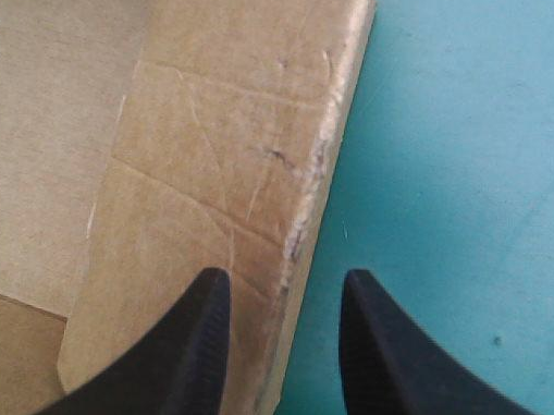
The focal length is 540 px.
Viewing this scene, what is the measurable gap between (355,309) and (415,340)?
0.048 feet

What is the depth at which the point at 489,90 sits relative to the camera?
0.22m

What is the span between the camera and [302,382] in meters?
0.25

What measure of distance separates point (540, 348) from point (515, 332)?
0.036 ft

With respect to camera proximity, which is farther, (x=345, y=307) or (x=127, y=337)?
(x=127, y=337)

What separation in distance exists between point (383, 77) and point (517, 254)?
91mm

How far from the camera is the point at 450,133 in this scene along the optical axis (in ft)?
0.73

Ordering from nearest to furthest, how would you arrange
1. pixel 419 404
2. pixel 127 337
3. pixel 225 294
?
pixel 419 404 → pixel 225 294 → pixel 127 337

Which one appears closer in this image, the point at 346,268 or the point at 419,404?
the point at 419,404

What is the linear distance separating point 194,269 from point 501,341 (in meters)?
0.14

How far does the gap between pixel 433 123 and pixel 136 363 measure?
0.581 feet

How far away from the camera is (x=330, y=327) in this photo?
0.804 feet

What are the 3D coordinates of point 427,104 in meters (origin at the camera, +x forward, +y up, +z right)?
(0.225, 0.044, 0.063)

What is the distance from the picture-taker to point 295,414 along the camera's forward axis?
25.3cm

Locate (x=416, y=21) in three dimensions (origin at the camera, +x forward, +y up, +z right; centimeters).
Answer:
(22.2, 7.9, 5.9)

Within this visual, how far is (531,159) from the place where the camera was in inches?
8.54

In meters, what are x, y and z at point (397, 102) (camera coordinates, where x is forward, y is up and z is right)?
(0.228, 0.045, 0.052)

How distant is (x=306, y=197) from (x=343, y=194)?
0.11 m

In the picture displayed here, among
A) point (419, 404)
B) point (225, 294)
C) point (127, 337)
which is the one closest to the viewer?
point (419, 404)

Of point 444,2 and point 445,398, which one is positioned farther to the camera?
point 444,2

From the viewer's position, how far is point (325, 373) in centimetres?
24.8

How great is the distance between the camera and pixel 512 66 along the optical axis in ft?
0.71

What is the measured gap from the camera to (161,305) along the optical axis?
16.5 centimetres
